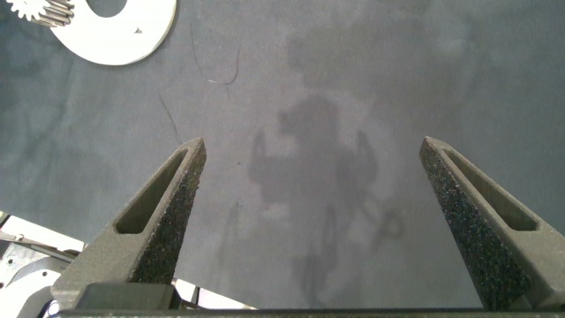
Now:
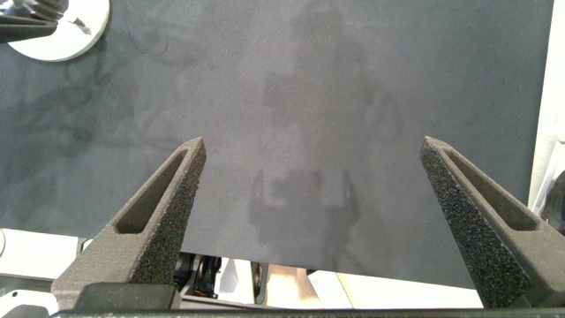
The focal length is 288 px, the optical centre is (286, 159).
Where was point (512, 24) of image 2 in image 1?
out of view
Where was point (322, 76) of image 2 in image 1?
[407, 156]
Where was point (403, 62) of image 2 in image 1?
[508, 163]
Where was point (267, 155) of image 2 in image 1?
[321, 226]
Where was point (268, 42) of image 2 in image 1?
[356, 101]
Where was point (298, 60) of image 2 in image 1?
[386, 131]
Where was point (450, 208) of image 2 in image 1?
on the gripper
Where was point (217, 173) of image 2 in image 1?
[263, 230]
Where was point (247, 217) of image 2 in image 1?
[284, 279]
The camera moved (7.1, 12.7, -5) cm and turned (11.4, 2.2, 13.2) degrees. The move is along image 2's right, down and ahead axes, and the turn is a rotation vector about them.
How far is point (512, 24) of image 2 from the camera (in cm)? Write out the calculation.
In image 1: out of view, so can't triangulate
Depth ≈ 33.6 cm
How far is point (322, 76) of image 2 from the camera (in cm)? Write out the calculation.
In image 1: (407, 156)
Lens distortion: small
Without the rotation = (407, 156) rotated by (-11.4, -2.2, -13.2) degrees = (398, 187)
Parallax in y = 187 - 76 = 111 px
Pixels from centre = 187 - 159 = 28 px
Depth = (focal length × move down - pixels from centre × move ahead) / parallax = (288 × 12.7 - 28 × (-5)) / 111 = (3657.6 - (-140)) / 111 = 3797.6 / 111 = 34.2 cm
